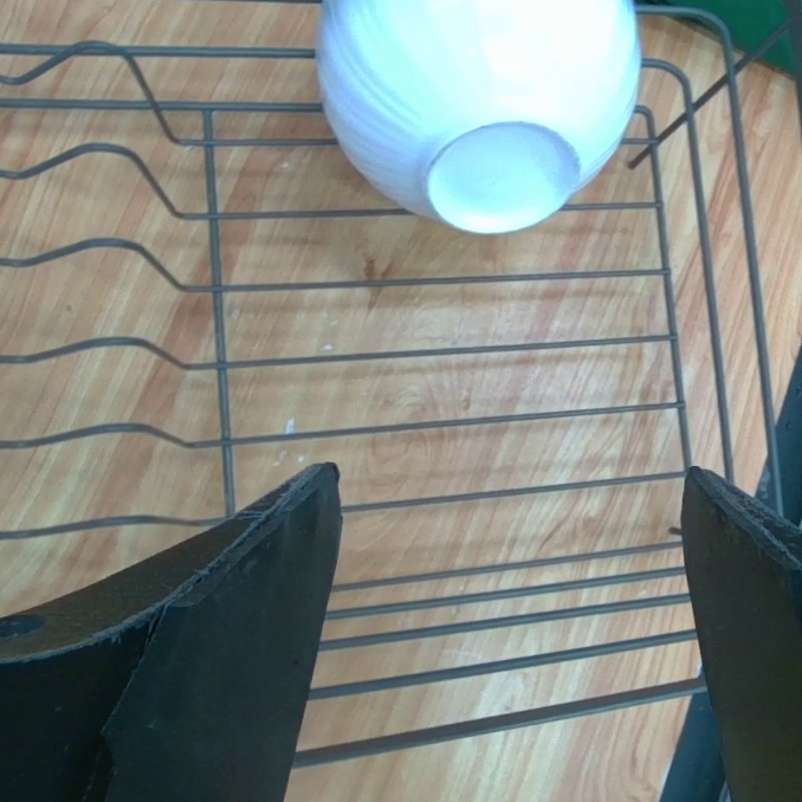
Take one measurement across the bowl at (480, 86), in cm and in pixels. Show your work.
Actual span ≈ 10.7 cm
Opposite edges: (322, 98), (635, 98)
Apparent span = 635 - 322 = 313 px
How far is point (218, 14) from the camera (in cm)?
33.7
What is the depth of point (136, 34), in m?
0.328
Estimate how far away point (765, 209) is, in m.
0.385
